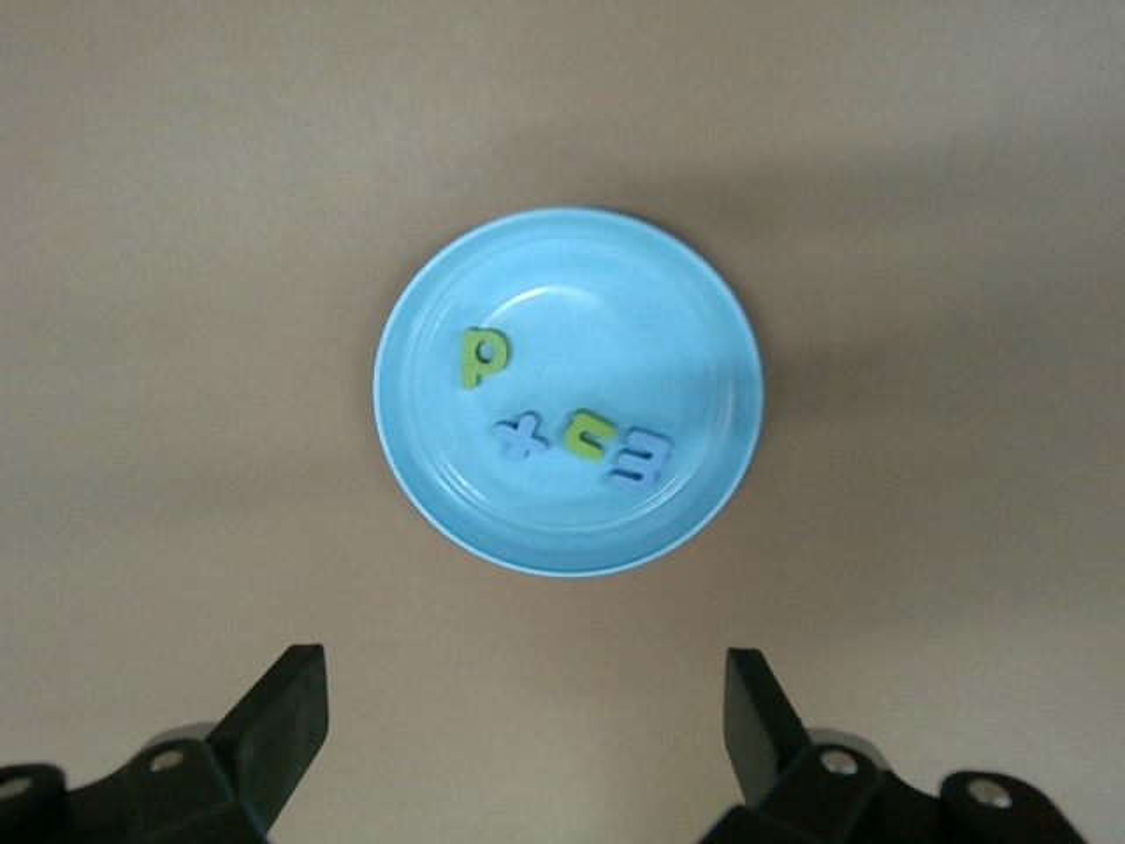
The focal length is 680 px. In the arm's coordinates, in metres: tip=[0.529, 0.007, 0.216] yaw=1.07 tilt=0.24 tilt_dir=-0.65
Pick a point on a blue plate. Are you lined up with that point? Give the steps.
Blue plate: at (568, 364)
Where the gripper would land: (563, 413)
Gap right in the image ≈ 0.003 m
Gap up in the image ≈ 0.027 m
Image right, in the arm's axes = (cos(yaw), sin(yaw)) = (cos(1.07), sin(1.07)) = (0.480, 0.877)
Image up, in the arm's axes = (-sin(yaw), cos(yaw)) = (-0.877, 0.480)
Move = gap right × image right + gap up × image up = 0.003 × (0.480, 0.877) + 0.027 × (-0.877, 0.480) = (-0.022, 0.016) m
Goal = tip + move = (0.529, 0.007) + (-0.022, 0.016) = (0.507, 0.023) m
Length of the move = √((-0.022)² + 0.016²) = 0.027 m
Lined up (within 0.02 m)? 0.027 ≥ 0.02, so no
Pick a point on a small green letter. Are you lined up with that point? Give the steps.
Small green letter: at (482, 343)
Where the gripper would land: (563, 413)
Gap right in the image ≈ -0.041 m
Gap up in the image ≈ 0.040 m
Image right, in the arm's axes = (cos(yaw), sin(yaw)) = (cos(1.07), sin(1.07)) = (0.480, 0.877)
Image up, in the arm's axes = (-sin(yaw), cos(yaw)) = (-0.877, 0.480)
Move = gap right × image right + gap up × image up = -0.041 × (0.480, 0.877) + 0.040 × (-0.877, 0.480) = (-0.055, -0.017) m
Goal = tip + move = (0.529, 0.007) + (-0.055, -0.017) = (0.474, -0.010) m
Length of the move = √((-0.055)² + (-0.017)²) = 0.058 m
Lined up (within 0.02 m)? 0.058 ≥ 0.02, so no
